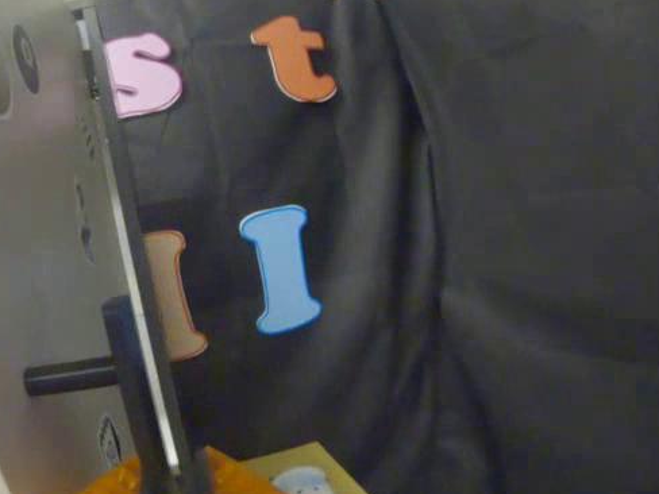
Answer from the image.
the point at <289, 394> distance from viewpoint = 39.6 inches
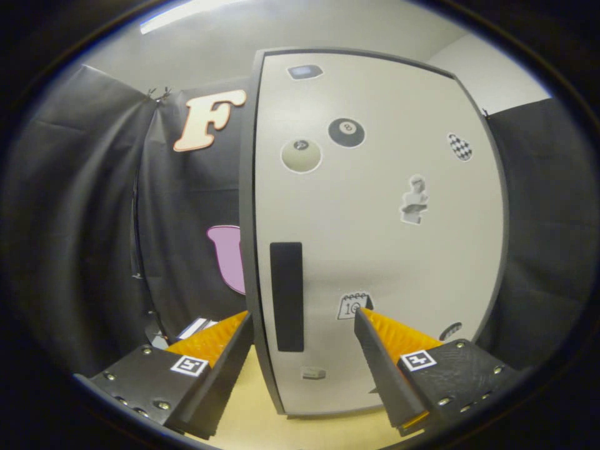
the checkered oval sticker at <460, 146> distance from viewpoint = 7.4 inches
